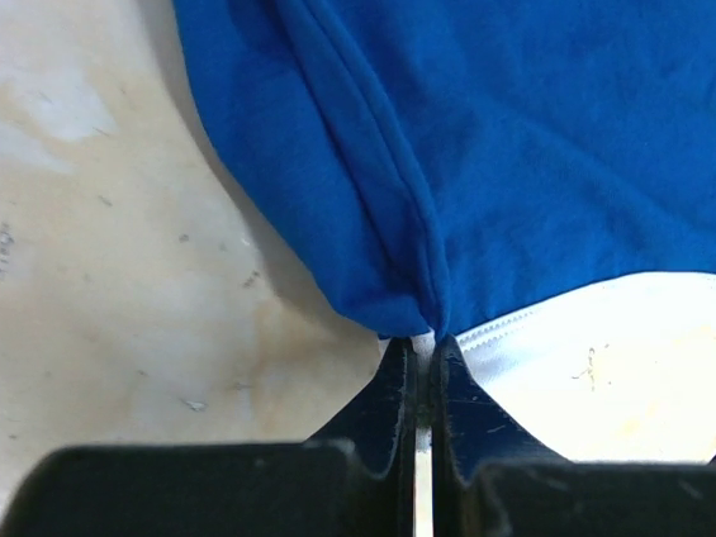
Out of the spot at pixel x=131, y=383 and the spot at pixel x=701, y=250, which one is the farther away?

The spot at pixel x=701, y=250.

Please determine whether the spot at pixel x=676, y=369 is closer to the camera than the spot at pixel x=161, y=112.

No.

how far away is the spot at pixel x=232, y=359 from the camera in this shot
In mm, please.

140 mm.

